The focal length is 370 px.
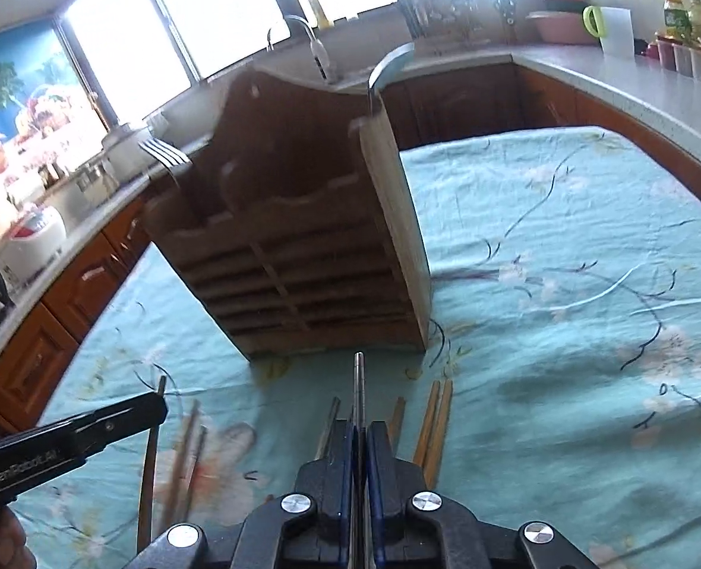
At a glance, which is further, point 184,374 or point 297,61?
point 297,61

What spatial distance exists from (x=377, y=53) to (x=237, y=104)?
4.944 feet

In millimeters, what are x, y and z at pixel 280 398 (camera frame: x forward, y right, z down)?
(227, -46, 73)

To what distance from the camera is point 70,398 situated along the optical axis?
33.0 centimetres

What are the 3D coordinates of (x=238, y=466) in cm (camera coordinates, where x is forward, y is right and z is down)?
(19.5, -6.9, 10.9)

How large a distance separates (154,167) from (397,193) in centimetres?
170.3

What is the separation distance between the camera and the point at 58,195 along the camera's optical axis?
4.368ft

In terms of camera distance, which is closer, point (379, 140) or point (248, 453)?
point (379, 140)

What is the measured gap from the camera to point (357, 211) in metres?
0.166

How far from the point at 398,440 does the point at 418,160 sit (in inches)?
14.46

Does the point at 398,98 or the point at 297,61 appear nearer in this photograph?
the point at 398,98

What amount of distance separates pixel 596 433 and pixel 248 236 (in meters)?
0.204

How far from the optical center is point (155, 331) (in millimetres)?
360

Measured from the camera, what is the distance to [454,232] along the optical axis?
305mm

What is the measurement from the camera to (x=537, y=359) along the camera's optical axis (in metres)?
0.182

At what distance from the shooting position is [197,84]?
162.4 centimetres

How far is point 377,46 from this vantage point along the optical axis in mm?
1367

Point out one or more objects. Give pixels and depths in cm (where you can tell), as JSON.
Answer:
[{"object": "fork", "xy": [166, 155], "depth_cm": 22.8}, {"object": "wooden utensil holder", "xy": [300, 238], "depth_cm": 18.4}, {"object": "rice cooker", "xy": [32, 238]}, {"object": "thin metal chopstick", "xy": [359, 386]}, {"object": "spoon", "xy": [389, 69], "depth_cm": 16.6}, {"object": "teal floral cloth", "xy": [615, 315], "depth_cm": 18.1}]
